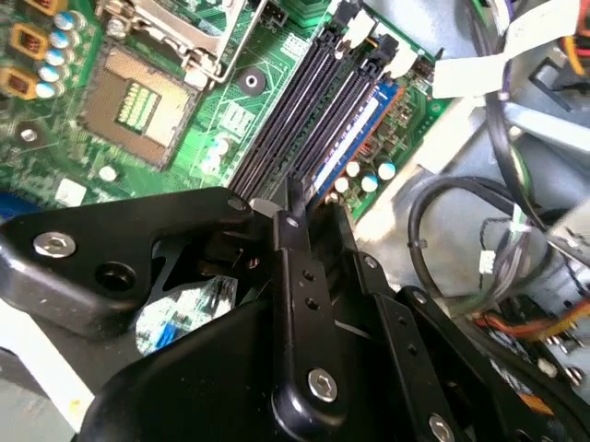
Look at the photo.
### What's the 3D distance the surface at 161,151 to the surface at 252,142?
Estimated: 4.3 centimetres.

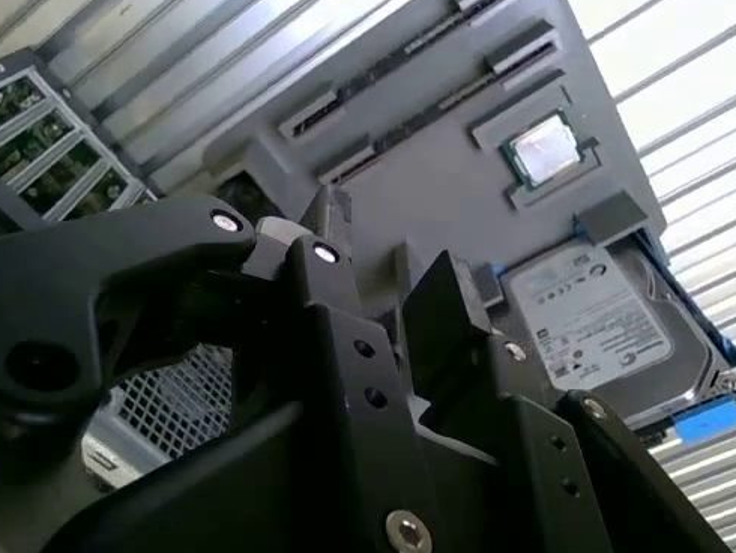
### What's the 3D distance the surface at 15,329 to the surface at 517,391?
Estimated: 8.1 centimetres.

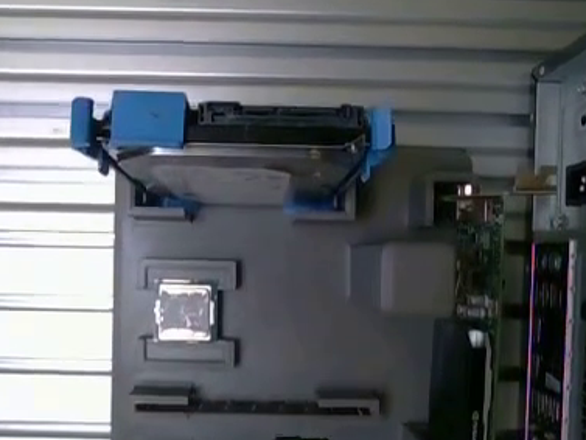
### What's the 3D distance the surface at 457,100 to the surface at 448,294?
Estimated: 18.8 centimetres.

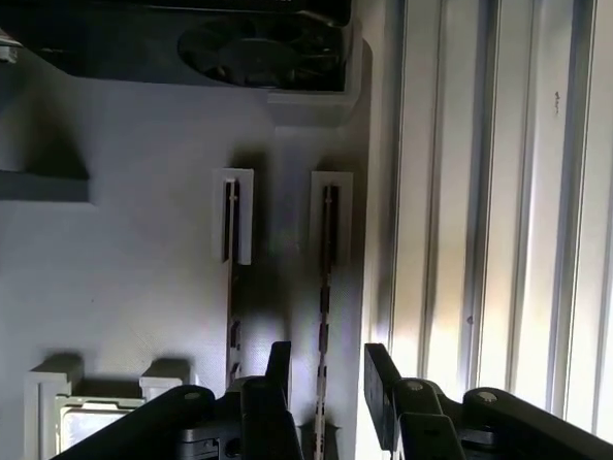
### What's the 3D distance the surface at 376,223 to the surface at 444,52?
Estimated: 7.8 centimetres.

